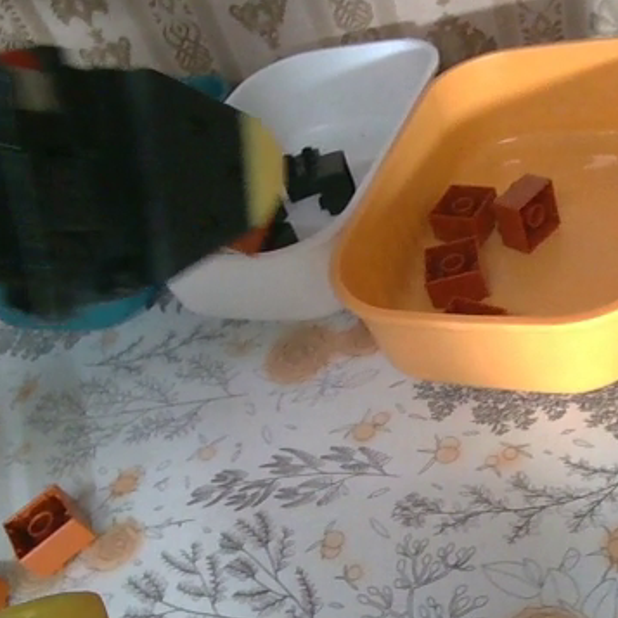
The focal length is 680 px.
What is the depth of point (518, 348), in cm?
29.5
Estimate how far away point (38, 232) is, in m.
0.163
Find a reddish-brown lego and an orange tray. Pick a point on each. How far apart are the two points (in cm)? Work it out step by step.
Reddish-brown lego: pixel (47, 535), depth ~ 33.3 cm
Orange tray: pixel (594, 116), depth ~ 44.3 cm
Difference across the image ~ 39.1 cm
Depth difference = 44.3 - 33.3 = 11.0 cm
Straight-line distance = sqrt(difference across the image**2 + depth difference**2) = sqrt(39.1**2 + 11.0**2) = 40.6 cm
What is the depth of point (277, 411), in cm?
37.3
